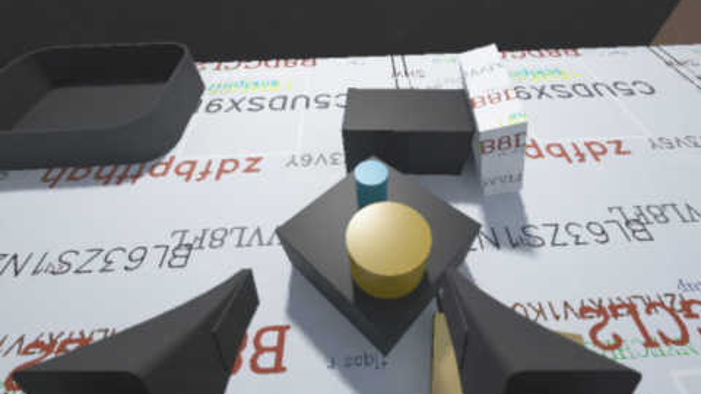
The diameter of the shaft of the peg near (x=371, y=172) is 0.019 m.
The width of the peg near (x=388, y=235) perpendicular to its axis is 0.041 m.
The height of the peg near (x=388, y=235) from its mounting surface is 0.029 m.
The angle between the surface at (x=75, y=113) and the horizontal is 0°.
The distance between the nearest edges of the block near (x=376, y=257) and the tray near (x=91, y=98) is 0.185 m.
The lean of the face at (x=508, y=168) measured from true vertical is 0°.
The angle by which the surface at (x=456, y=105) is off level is 0°.
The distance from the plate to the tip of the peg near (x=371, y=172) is 0.027 m.
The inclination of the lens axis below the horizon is 51°.
